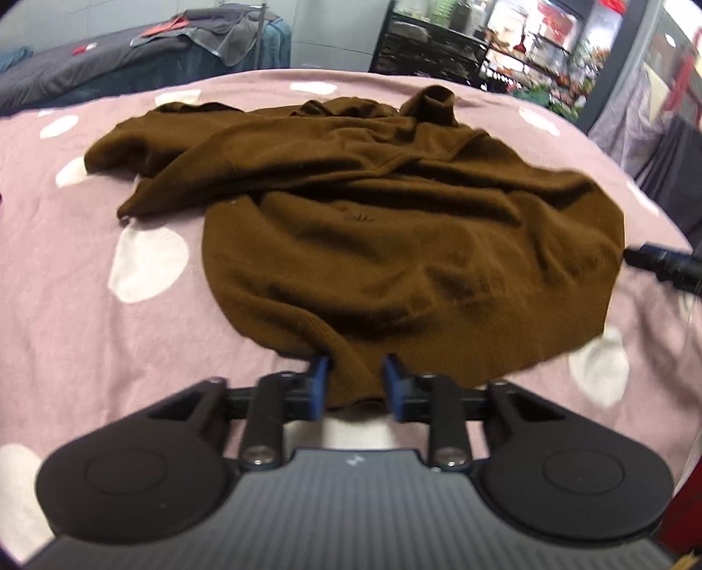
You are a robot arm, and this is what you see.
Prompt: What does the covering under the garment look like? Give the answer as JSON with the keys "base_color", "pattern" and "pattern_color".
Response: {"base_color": "pink", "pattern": "polka dots", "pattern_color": "white"}

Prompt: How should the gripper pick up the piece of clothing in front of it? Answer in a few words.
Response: Pinch a fold and lift gently

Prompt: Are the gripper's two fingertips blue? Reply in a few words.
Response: Yes, both are blue.

Prompt: Can you tell how far the brown sweater at column 395, row 228 is from the camera?
Response: approximately 0.191 m

